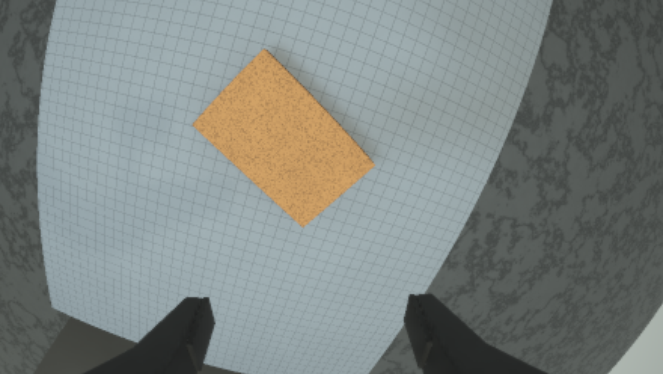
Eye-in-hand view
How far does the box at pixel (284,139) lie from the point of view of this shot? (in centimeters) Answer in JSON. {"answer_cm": 31}
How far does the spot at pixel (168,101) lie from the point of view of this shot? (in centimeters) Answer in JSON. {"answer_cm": 32}
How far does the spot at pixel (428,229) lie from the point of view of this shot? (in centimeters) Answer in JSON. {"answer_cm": 41}
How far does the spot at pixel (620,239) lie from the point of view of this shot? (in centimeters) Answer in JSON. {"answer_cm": 169}
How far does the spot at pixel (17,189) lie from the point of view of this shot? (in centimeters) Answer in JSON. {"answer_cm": 114}
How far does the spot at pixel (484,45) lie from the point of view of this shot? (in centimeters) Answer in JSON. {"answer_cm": 33}
